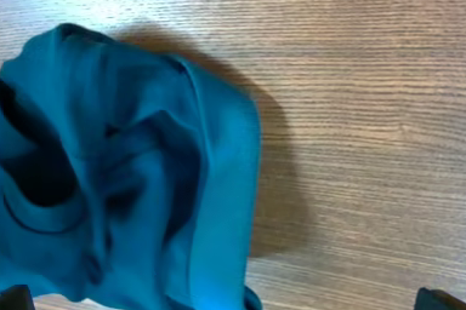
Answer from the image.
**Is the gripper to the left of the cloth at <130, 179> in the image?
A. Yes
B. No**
B.

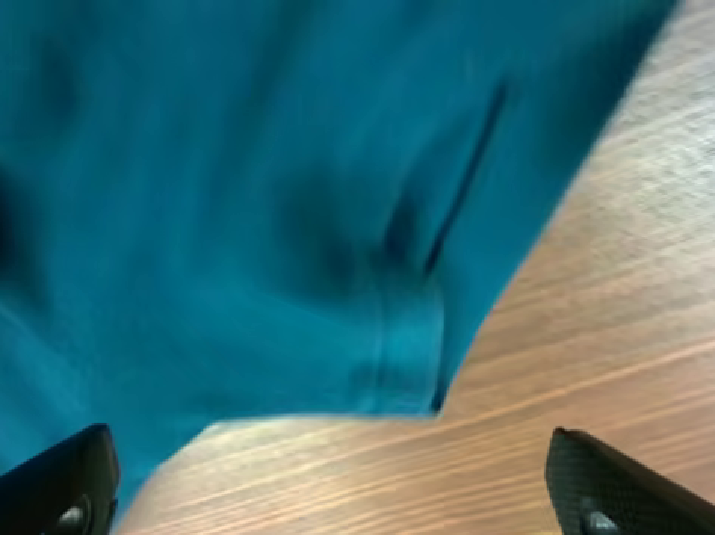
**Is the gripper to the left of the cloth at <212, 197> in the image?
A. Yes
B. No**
B.

